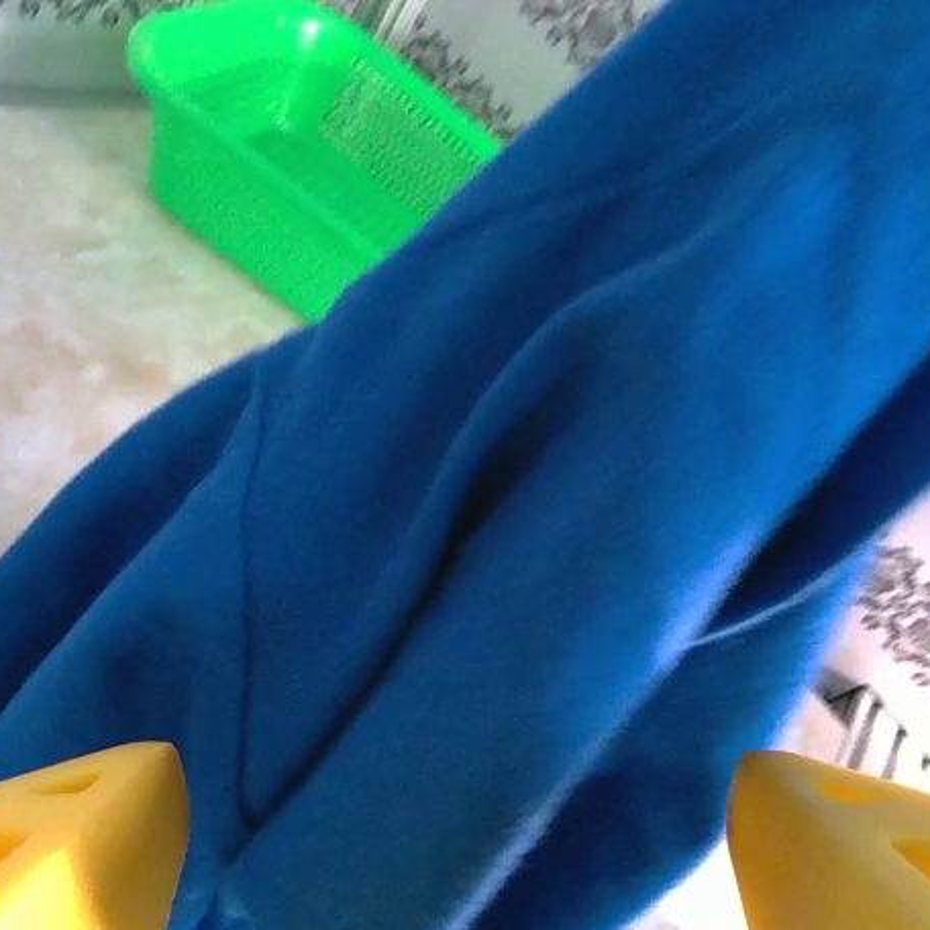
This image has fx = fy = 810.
**Along the approach direction, how far must the gripper still advance to reach the blue cloth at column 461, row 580, in cm? Digits only.**
0.5

**how far should the hand go to the side and up or down to be in front of the blue cloth
Answer in cm.**
0.0 right and 2.5 up

